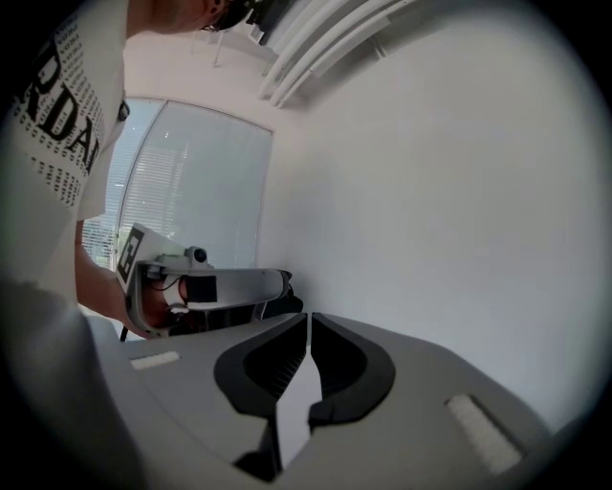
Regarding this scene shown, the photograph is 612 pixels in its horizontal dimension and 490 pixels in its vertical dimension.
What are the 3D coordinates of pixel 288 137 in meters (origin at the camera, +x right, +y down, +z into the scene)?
(-0.204, -1.175, 1.386)

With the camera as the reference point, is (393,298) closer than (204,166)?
Yes

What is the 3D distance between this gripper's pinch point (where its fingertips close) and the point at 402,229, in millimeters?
674

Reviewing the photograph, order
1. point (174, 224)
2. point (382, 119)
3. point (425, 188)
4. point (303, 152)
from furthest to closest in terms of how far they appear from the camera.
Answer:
point (303, 152)
point (174, 224)
point (382, 119)
point (425, 188)

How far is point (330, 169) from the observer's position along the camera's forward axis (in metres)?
1.017

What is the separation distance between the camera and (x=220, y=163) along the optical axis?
40.37 inches

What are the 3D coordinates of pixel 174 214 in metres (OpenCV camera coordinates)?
(-0.989, -0.212, 0.846)

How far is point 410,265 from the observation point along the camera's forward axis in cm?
55.2

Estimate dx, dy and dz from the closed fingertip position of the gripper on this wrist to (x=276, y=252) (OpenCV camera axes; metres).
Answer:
(-0.275, 0.033, 1.239)

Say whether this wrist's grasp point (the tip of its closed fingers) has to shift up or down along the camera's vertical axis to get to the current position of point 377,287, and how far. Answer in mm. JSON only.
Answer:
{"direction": "down", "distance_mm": 174}

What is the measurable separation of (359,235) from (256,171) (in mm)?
1067

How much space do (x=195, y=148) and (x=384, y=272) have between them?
1618 millimetres

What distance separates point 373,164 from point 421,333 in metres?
0.893

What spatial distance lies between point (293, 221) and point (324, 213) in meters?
0.425

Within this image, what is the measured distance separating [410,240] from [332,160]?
811 mm

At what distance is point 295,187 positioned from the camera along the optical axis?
4.588 feet

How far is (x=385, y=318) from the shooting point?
2.022 ft

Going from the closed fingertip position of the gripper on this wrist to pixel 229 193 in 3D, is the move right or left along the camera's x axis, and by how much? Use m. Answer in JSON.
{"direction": "left", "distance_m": 0.635}

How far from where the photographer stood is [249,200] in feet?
3.907

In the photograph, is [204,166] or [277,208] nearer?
[204,166]

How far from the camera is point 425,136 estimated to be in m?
0.474

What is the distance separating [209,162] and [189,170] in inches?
7.09

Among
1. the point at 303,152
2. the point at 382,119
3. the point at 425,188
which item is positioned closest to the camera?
the point at 425,188

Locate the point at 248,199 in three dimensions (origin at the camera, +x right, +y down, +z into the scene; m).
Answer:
(-0.513, -0.383, 1.185)

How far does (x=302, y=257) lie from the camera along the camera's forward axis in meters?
1.203

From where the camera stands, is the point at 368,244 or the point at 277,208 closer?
the point at 368,244

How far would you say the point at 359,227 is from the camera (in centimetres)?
79.8
